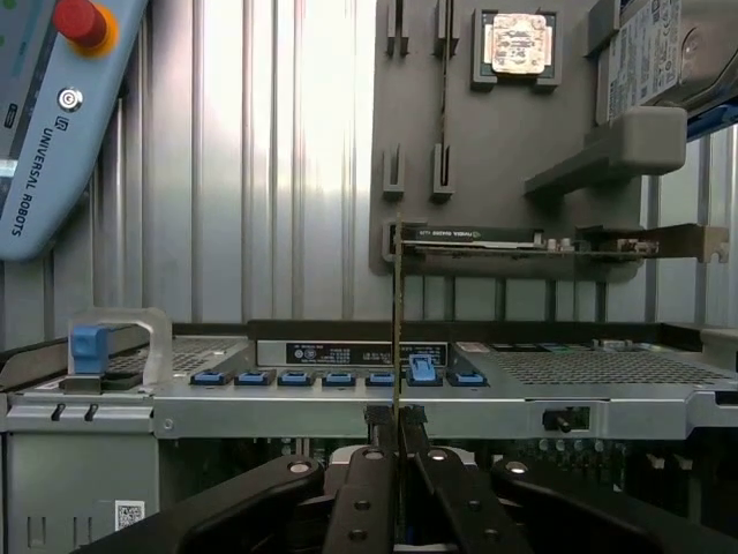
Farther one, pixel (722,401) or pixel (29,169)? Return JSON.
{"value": "pixel (29,169)"}
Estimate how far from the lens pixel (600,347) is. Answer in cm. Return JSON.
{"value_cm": 31.7}
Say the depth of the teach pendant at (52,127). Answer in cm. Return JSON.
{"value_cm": 31.6}
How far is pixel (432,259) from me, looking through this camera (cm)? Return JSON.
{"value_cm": 34.8}
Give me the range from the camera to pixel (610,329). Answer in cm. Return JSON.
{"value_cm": 33.8}
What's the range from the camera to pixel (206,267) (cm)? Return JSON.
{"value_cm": 35.5}
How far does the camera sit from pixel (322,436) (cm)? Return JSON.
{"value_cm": 18.8}
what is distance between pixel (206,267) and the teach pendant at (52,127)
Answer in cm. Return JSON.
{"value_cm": 14.2}
